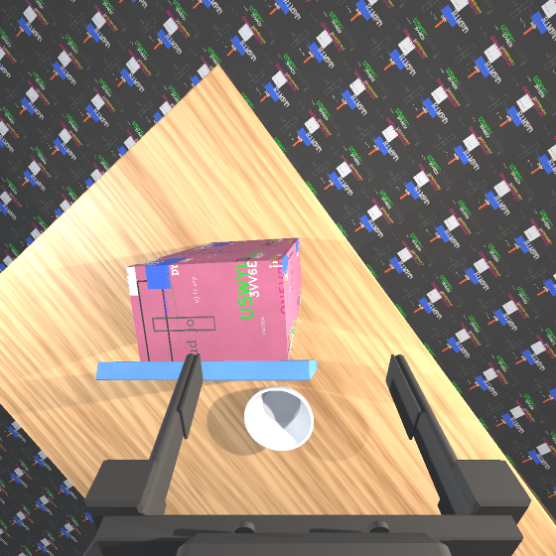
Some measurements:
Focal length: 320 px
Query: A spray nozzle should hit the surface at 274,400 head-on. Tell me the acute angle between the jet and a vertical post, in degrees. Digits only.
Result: 0
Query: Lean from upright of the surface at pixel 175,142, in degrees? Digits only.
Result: 90
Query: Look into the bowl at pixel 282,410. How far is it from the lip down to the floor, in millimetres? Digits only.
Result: 31
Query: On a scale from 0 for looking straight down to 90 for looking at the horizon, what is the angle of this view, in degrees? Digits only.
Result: 13
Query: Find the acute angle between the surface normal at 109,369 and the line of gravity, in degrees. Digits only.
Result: 25
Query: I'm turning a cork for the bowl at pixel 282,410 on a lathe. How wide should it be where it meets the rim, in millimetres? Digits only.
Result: 81
